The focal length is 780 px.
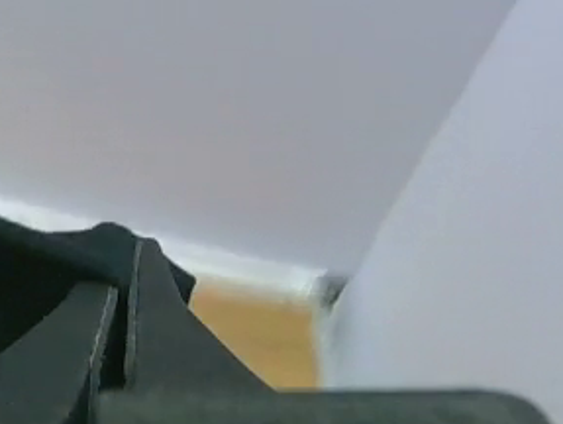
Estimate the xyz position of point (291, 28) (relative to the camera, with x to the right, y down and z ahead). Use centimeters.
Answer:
(0.7, -14.4, 60.9)

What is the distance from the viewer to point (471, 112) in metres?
0.631

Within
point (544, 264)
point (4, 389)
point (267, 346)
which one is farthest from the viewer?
point (267, 346)

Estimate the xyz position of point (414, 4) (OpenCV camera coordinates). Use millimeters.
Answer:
(101, -159, 605)

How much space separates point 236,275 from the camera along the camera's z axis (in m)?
0.773

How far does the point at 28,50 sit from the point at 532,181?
0.387 metres

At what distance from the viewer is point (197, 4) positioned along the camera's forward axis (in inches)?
23.18

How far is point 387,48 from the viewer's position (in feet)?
2.063

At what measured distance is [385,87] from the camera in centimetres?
65.3

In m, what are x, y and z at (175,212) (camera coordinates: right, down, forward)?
(-0.100, 0.001, 0.729)

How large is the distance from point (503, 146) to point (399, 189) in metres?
0.167

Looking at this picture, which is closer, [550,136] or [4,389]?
[4,389]

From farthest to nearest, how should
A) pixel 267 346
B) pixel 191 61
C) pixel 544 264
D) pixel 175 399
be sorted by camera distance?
1. pixel 267 346
2. pixel 191 61
3. pixel 544 264
4. pixel 175 399

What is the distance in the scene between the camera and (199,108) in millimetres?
654

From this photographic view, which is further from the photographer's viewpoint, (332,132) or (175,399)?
(332,132)

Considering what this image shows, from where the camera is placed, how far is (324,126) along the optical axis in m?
0.675

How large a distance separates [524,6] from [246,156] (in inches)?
9.93

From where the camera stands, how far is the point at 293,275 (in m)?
0.791

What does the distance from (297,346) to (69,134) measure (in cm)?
27.9

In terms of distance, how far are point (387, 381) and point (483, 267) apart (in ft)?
0.496

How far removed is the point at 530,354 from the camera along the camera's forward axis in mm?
485

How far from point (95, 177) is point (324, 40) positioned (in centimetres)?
24.1

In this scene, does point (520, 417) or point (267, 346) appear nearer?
point (520, 417)
